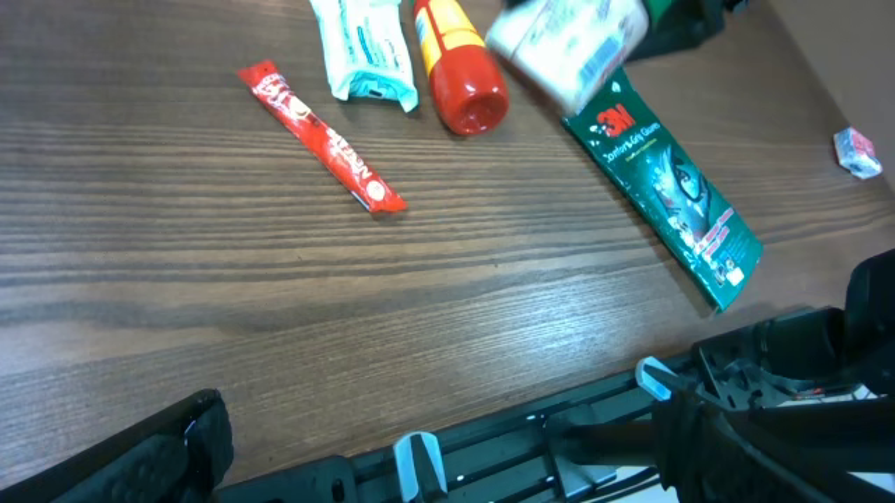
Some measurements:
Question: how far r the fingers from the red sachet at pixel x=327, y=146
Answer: The gap is 10.8 in.

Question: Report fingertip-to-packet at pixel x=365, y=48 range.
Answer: Something like 13.1 in.

